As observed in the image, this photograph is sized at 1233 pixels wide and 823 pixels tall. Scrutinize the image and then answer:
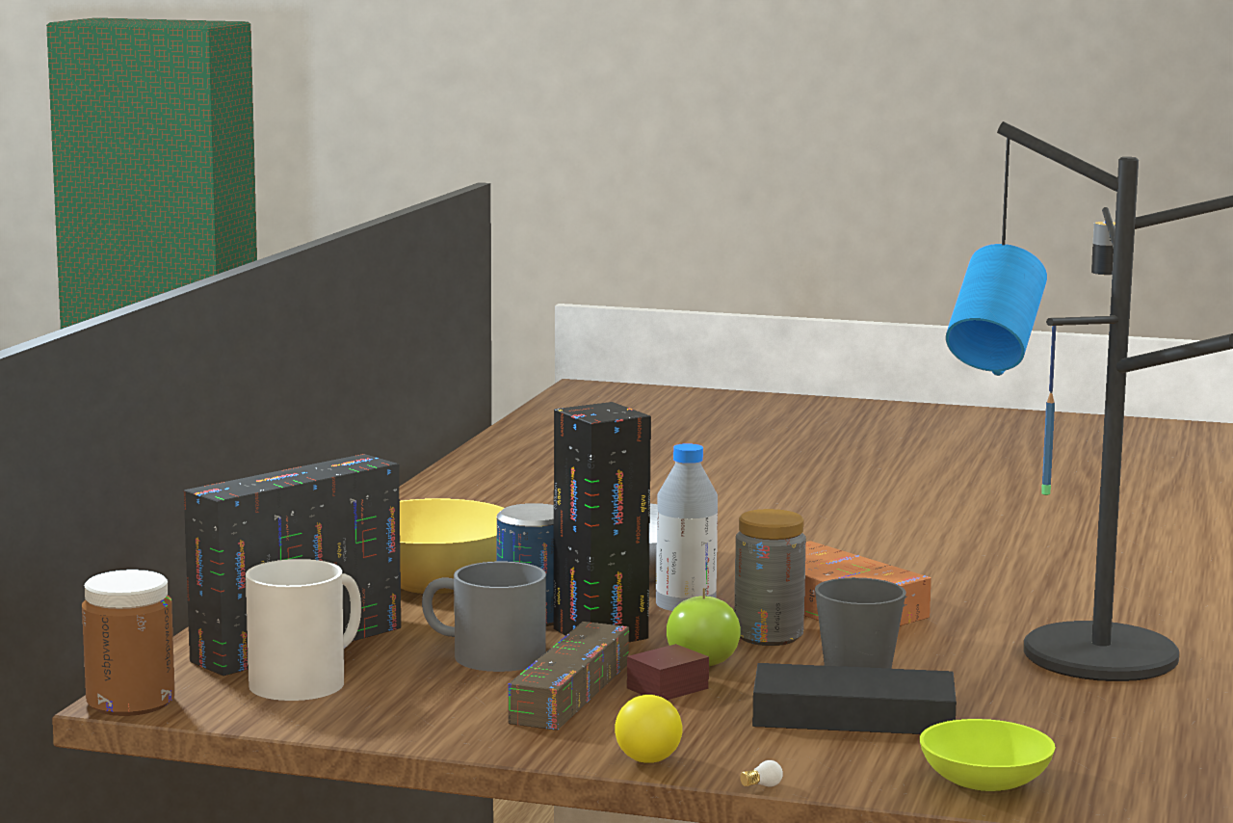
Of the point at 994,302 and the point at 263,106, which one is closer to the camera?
the point at 994,302

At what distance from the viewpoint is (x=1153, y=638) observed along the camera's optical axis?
2.228 m

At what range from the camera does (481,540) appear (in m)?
2.352

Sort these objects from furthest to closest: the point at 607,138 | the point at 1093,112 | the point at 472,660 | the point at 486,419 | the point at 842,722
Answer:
the point at 1093,112, the point at 607,138, the point at 486,419, the point at 472,660, the point at 842,722

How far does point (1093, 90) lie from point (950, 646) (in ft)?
11.412

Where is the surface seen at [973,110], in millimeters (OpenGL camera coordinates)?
(831, 701, -5360)

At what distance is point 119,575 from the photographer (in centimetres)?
206.0

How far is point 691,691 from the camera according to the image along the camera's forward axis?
210.5 cm

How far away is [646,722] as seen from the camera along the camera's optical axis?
190.8 centimetres

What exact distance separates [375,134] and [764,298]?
1001 mm

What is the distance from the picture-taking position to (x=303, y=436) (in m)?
2.834

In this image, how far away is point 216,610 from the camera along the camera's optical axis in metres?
2.132

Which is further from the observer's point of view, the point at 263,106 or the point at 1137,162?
the point at 263,106

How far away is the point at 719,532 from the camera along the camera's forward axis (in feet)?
8.653

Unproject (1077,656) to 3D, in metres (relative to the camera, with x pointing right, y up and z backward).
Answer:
(0.435, -0.231, -2.173)

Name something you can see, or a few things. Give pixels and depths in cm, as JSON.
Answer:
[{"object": "bulb", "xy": [763, 775], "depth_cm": 187.5}, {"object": "box", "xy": [567, 676], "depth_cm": 203.6}]

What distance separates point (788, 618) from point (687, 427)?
942mm

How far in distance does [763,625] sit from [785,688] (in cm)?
20.9
